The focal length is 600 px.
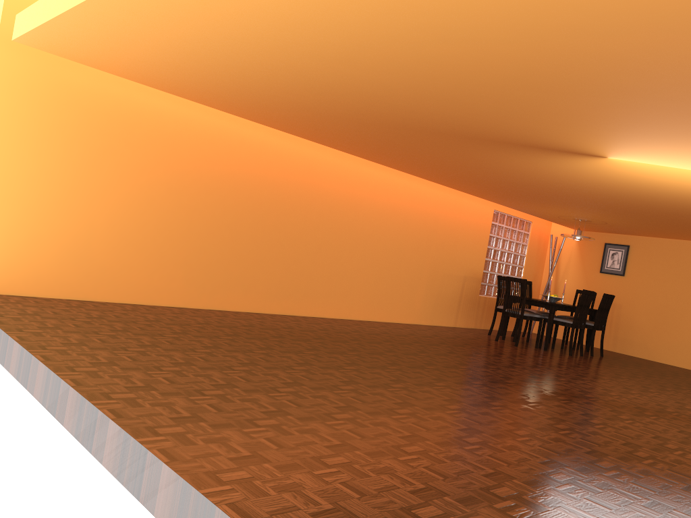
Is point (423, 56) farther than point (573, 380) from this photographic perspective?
No

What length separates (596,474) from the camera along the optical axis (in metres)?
2.48

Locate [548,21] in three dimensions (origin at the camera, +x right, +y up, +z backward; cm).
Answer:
(76, 89, -225)

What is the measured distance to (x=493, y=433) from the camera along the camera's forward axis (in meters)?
2.86

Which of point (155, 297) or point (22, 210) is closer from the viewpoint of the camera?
point (22, 210)

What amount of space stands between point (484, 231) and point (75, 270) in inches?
217

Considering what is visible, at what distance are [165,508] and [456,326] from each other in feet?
22.2

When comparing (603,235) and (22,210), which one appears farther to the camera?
(603,235)

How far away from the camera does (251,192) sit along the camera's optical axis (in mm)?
5727

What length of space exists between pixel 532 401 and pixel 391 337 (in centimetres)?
216

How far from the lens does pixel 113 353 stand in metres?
3.13

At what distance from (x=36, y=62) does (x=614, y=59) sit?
3894 millimetres

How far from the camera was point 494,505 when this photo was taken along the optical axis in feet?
6.36

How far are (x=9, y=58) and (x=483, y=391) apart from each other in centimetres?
400

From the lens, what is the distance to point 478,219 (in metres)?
8.26

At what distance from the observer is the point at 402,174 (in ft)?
23.4

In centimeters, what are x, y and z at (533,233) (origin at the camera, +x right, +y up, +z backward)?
(292, 40, -929)

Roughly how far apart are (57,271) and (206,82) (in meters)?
1.91

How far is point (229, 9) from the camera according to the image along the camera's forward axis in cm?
268

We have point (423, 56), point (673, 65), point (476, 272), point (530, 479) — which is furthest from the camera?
point (476, 272)

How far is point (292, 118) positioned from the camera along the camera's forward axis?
187 inches

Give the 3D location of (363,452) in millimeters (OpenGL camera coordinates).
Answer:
(67, -725, -2236)

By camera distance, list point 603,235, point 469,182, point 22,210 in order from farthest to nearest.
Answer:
point 603,235, point 469,182, point 22,210
